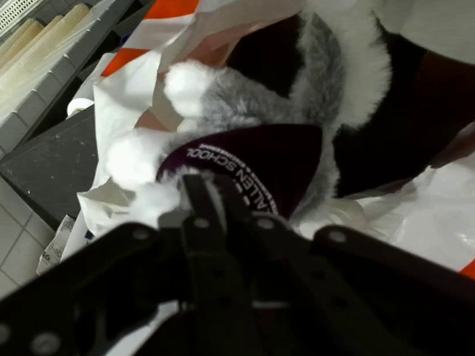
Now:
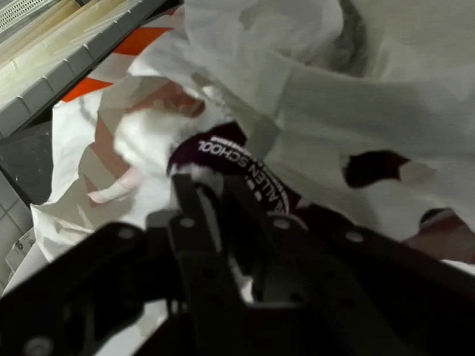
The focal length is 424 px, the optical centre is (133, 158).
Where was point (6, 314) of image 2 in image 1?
on the gripper
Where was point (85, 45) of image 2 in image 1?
[65, 55]
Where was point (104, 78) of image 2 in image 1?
[142, 43]
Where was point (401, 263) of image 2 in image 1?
on the gripper
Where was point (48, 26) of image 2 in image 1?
[16, 49]
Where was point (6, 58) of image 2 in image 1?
out of view
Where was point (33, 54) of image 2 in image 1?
[11, 74]
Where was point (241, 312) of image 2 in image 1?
on the gripper
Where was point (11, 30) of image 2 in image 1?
out of view
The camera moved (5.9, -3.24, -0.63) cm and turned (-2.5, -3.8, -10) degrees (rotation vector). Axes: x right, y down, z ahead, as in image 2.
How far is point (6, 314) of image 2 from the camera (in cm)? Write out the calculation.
In image 1: it moves with the camera, so can't triangulate
Depth ~ 8.8 cm
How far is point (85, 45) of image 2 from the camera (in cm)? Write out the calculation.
In image 1: (65, 55)
Lens distortion: small
Corrected for the turn = (65, 55) rotated by (2.5, 3.8, 10) degrees = (113, 28)
Parallax in x = 113 - 85 = 28 px
Pixels from centre = 113 - 133 = -20 px
Depth = (focal length * move right - pixels from centre * move ahead) / parallax = (424 * 5.9 - (-20) * (-0.63)) / 28 = (2501.6 - 12.6) / 28 = 2489 / 28 = 88.9 cm
